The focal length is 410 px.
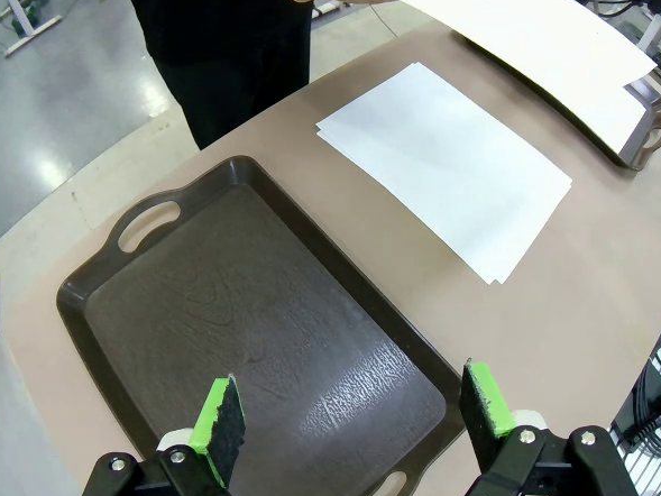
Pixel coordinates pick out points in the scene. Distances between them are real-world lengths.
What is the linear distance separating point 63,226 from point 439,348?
1.459 m

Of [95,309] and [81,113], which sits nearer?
[95,309]

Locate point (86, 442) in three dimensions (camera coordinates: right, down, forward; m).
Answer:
(-0.249, 0.199, 0.331)

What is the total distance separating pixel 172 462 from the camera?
0.290 ft

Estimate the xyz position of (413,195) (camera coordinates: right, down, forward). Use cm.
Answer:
(10.0, -6.3, 48.2)

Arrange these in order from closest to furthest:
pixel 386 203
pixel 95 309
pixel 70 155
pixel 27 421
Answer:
1. pixel 95 309
2. pixel 386 203
3. pixel 27 421
4. pixel 70 155

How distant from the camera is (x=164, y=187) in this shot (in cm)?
47.0

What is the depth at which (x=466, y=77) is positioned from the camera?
0.568 metres

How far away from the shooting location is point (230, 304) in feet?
1.330

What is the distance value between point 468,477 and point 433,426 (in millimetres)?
74

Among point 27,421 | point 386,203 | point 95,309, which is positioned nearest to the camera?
point 95,309

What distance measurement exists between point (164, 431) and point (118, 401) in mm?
59

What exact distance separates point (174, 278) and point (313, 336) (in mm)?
159

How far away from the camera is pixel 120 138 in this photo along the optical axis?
151.7 cm

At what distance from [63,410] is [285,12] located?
2.012ft

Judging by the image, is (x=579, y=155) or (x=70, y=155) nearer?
(x=579, y=155)

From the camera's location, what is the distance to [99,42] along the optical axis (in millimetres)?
1795

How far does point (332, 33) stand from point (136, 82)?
0.954 metres

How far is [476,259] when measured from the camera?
1.485 feet

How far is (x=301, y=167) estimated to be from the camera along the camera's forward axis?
1.669 ft

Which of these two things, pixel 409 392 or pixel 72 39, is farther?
pixel 72 39

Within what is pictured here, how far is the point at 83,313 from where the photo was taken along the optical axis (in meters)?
0.381

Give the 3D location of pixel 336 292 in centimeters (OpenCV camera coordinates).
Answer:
(0.6, 4.6, 42.3)
